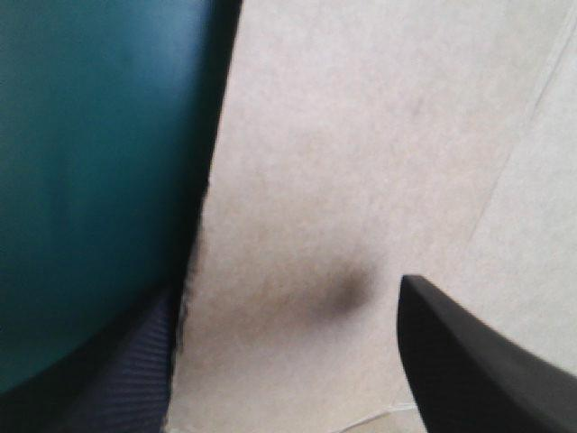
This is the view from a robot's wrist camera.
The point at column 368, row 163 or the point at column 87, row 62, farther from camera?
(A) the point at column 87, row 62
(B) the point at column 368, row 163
(B)
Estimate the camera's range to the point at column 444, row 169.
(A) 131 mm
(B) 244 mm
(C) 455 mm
(A)
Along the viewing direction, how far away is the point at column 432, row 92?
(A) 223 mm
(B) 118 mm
(B)
